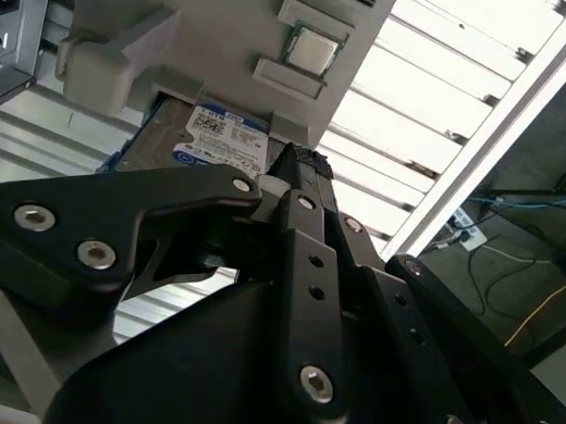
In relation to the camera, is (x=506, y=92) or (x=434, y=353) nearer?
(x=434, y=353)

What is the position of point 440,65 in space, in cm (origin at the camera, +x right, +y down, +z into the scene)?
(12.6, -11.7, 34.3)

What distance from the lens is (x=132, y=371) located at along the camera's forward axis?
60 mm

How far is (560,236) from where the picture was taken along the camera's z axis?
1.41 metres

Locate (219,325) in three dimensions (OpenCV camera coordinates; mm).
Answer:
(-11, 20, 76)

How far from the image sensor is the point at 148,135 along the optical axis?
262 millimetres

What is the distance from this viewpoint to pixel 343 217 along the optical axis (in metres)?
0.13

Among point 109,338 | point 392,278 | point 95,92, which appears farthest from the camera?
point 95,92

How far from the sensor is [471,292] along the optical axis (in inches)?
62.64

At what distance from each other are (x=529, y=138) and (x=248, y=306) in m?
1.40

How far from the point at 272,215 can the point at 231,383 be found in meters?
0.06

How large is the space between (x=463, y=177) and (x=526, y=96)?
8.6cm

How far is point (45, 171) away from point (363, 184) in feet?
1.00

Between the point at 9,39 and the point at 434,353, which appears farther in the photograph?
the point at 9,39

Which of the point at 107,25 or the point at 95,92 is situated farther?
the point at 107,25

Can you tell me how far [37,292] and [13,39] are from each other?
332mm

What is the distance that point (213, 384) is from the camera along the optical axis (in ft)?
0.21

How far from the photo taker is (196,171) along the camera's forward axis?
10.8cm

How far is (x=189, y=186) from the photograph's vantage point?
0.10 metres

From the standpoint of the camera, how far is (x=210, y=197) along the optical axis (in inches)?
3.98

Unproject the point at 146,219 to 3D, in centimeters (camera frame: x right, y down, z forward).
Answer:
(-2.7, 0.1, 8.6)

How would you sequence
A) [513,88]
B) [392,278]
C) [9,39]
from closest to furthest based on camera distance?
[392,278] → [9,39] → [513,88]

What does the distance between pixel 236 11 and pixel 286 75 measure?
0.197 feet
